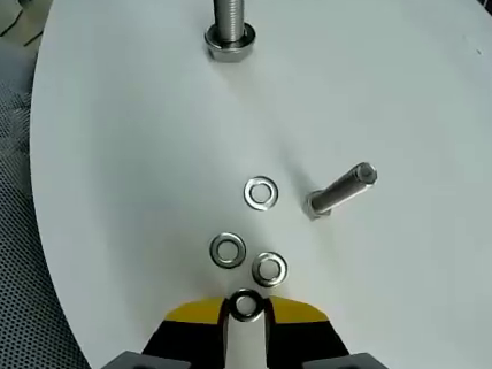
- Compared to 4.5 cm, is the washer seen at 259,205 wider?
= No
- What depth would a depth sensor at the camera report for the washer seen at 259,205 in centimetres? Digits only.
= 13.9
